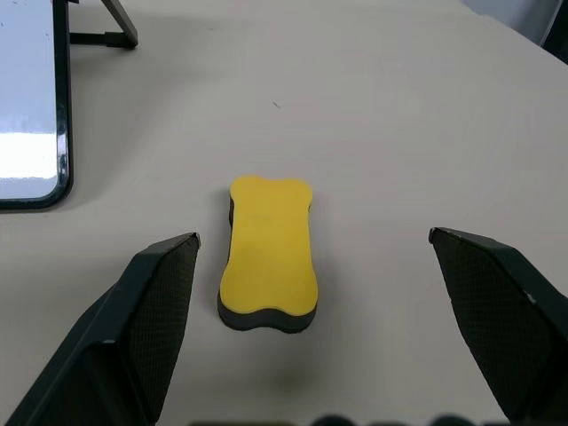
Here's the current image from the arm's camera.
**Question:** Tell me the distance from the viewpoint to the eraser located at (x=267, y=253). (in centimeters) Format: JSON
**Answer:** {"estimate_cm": 13.4}

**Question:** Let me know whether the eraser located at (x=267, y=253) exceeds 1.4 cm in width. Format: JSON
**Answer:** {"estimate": true}

